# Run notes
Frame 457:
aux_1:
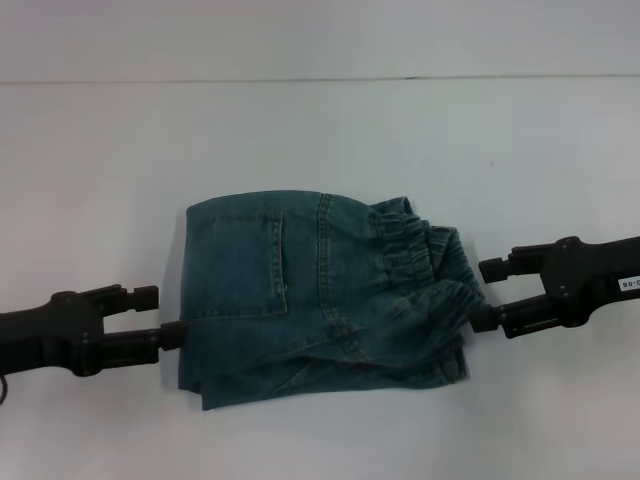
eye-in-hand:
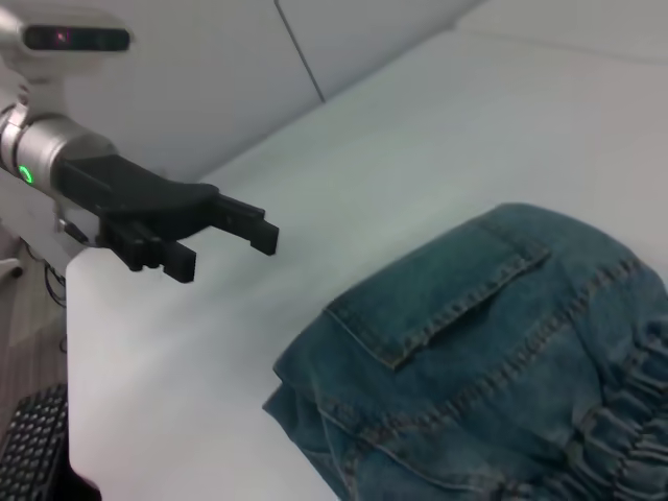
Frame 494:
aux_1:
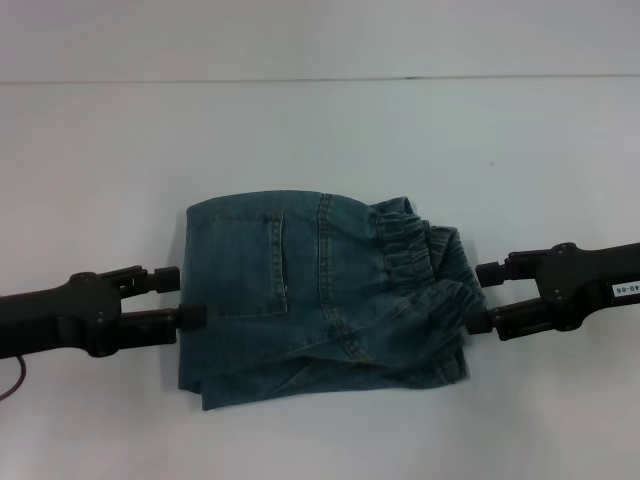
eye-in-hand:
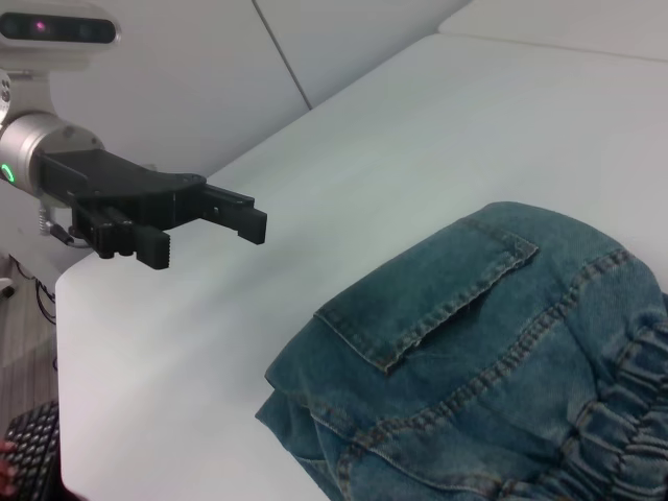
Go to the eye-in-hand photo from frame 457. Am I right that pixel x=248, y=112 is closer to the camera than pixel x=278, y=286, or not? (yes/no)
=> No
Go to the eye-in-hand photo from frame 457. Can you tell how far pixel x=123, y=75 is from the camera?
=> 74.6 cm
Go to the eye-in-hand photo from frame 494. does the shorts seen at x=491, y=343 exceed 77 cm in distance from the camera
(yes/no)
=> No
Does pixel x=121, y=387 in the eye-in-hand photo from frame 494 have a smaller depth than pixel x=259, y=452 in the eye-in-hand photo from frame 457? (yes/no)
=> No
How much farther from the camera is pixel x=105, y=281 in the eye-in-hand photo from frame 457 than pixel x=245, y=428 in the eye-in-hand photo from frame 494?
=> 29.2 cm
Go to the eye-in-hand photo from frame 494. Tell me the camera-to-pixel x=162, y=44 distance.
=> 74.3 cm
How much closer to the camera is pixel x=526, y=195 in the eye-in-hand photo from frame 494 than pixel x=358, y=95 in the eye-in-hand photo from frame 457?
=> 34.2 cm
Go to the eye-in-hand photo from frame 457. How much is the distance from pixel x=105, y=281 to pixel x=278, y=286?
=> 27.0 cm
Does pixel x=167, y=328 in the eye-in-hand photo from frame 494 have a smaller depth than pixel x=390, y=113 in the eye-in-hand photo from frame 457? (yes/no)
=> Yes
